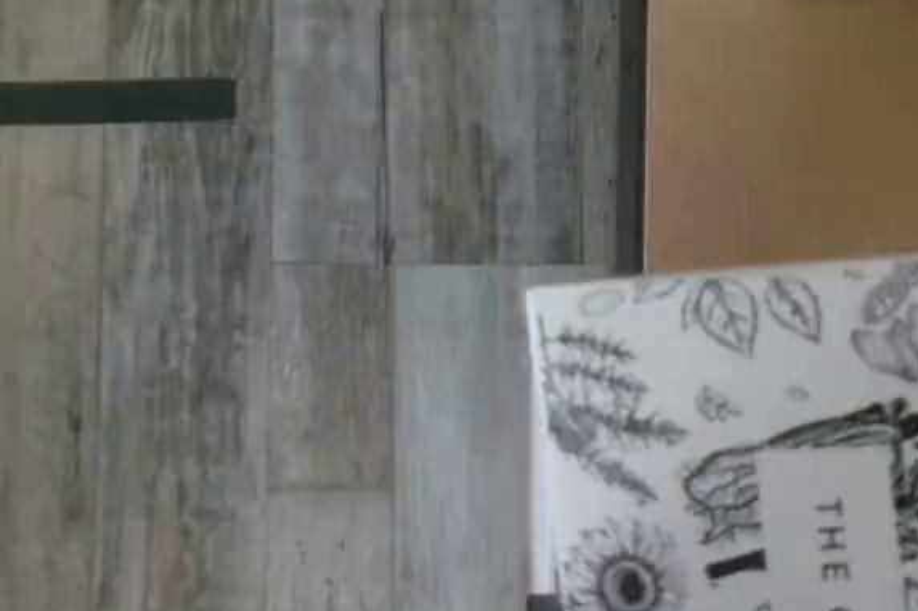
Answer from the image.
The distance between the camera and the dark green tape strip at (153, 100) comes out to 419mm.
